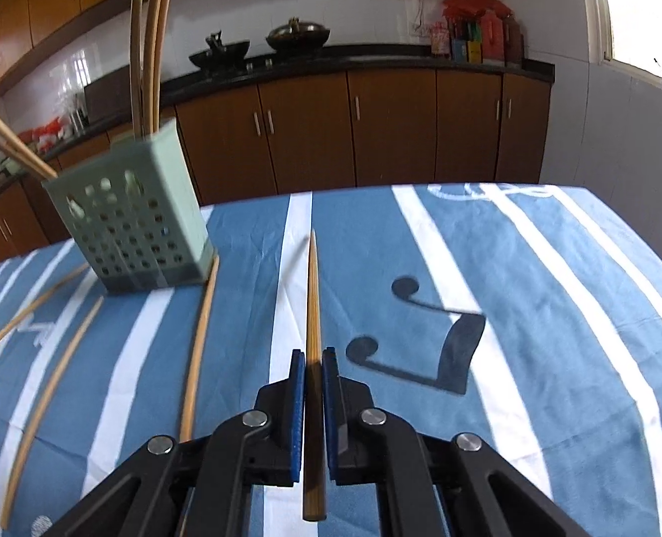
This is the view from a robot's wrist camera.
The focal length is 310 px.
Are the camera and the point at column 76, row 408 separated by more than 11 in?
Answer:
nope
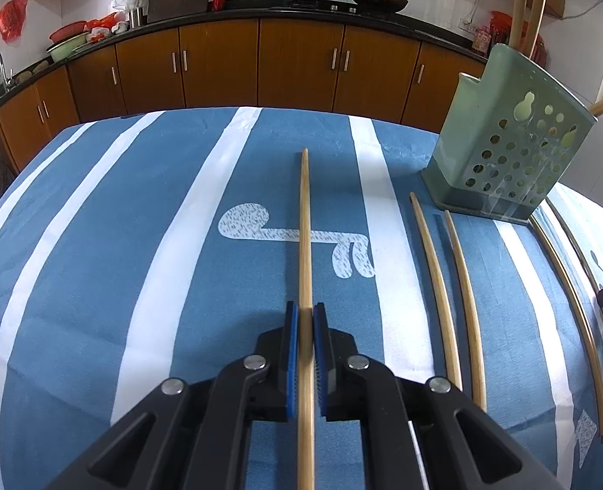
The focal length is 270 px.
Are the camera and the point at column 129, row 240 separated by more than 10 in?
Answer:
nope
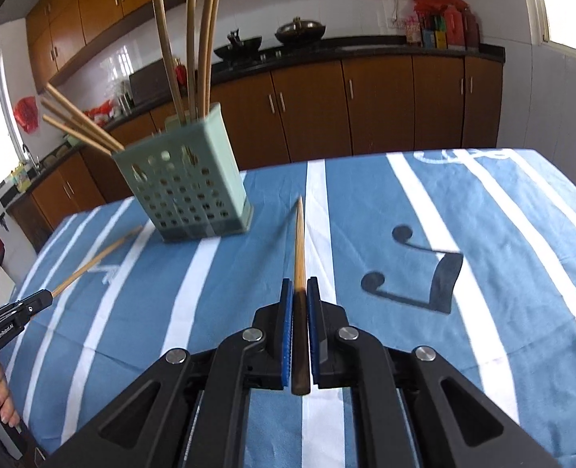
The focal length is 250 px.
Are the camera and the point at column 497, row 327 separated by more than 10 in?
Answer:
nope
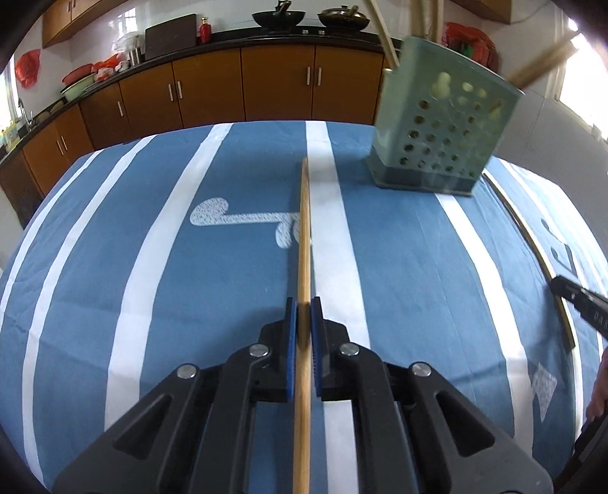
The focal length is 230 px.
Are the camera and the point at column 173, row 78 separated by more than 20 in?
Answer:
yep
